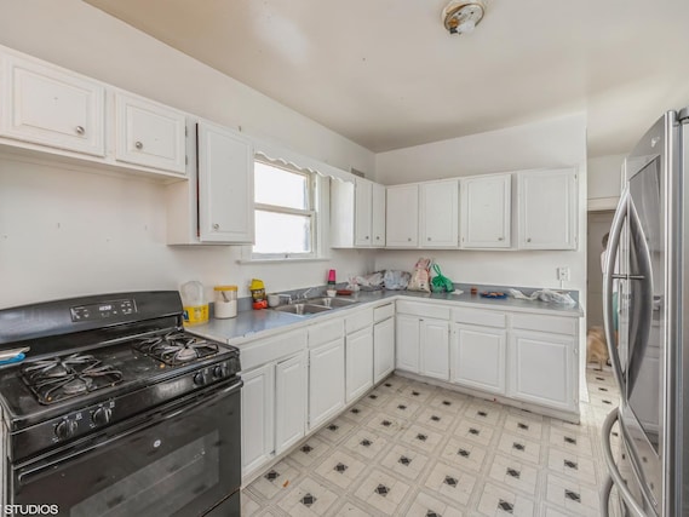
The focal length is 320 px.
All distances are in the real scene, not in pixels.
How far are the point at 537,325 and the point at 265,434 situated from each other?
2.26 metres

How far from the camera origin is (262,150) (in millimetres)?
2274

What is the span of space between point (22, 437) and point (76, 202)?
46.9 inches

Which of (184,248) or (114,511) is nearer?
(114,511)

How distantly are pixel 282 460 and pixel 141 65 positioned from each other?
2.63 m

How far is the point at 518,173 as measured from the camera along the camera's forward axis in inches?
117

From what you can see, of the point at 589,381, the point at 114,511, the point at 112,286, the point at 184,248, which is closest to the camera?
the point at 114,511

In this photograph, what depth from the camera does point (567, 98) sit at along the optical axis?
2.64m

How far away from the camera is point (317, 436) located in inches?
92.6

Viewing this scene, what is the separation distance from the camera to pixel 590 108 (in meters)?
2.81

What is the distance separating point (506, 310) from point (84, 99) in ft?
10.3

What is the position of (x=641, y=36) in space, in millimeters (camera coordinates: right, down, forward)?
(1754, -1310, 1842)

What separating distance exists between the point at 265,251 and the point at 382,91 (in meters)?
1.65

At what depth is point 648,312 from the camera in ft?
2.85

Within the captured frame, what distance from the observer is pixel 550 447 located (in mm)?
2226

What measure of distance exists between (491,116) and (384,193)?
1331 mm

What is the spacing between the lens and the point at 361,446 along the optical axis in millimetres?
2230

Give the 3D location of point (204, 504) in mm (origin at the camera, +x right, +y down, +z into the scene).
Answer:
(-603, 1056, 1366)

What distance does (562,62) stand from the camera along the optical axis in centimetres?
212

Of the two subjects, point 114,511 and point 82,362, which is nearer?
point 114,511

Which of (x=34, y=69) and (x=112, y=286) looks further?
(x=112, y=286)

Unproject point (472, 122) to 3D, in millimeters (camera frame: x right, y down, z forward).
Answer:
(1305, -1379, 3190)

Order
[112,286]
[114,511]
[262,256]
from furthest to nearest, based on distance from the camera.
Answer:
[262,256] > [112,286] > [114,511]
